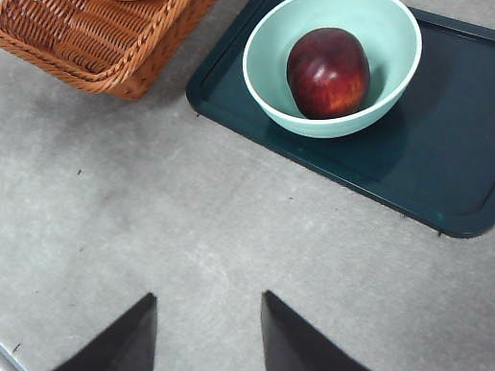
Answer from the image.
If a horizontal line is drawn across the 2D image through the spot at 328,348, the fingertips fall above it.
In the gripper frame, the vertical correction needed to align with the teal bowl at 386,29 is 7.6 cm up.
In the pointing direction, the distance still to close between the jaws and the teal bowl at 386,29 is 23.9 cm.
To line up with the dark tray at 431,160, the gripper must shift right.
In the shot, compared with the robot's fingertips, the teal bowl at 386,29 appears higher.
